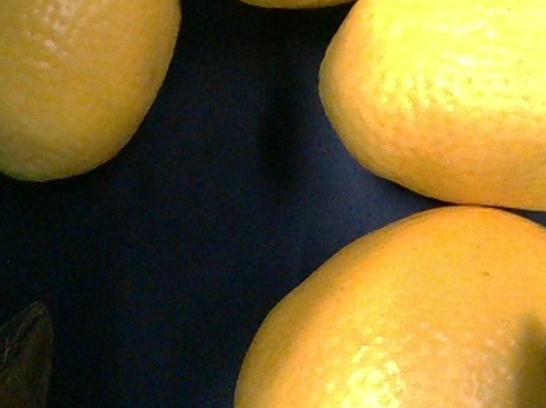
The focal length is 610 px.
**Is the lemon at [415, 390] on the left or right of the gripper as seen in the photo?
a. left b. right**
b. right

